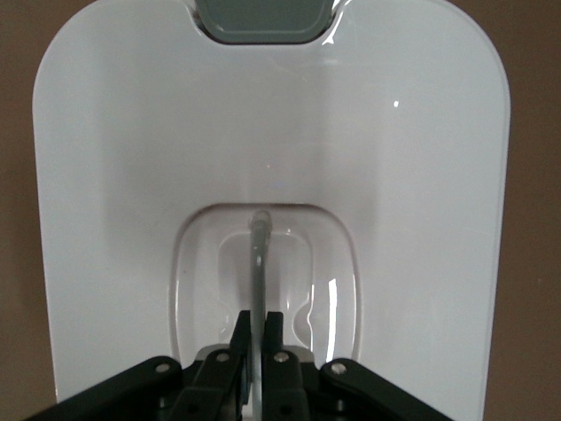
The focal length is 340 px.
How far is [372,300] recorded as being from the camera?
17.9 centimetres

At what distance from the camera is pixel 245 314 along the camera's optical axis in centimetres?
15.7

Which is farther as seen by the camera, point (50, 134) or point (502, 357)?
point (502, 357)

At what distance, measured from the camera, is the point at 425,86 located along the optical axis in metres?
0.166

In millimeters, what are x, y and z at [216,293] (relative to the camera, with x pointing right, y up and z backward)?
(-34, -45, -184)

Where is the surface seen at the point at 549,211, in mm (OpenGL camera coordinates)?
(266, -1, -336)

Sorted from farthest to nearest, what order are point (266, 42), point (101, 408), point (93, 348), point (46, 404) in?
point (46, 404), point (93, 348), point (266, 42), point (101, 408)

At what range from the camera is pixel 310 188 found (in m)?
0.175

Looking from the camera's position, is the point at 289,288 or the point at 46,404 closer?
the point at 289,288

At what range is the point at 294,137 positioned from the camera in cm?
17.0

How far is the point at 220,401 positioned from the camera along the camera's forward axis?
0.294ft

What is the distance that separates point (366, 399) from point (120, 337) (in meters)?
0.145

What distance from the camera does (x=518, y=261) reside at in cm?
34.6

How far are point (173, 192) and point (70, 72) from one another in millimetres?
75

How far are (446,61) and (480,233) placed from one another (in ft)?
0.282

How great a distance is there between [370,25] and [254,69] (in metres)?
0.058

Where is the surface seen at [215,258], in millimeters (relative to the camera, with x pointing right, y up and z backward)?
(-34, -25, -182)

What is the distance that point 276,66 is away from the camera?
0.165 metres

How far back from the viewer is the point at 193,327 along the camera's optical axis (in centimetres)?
18.8

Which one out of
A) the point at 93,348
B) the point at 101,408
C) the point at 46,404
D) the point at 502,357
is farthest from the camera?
the point at 46,404

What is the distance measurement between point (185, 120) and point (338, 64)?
0.079 meters

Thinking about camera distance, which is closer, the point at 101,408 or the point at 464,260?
the point at 101,408

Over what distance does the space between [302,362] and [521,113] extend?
33.5 centimetres
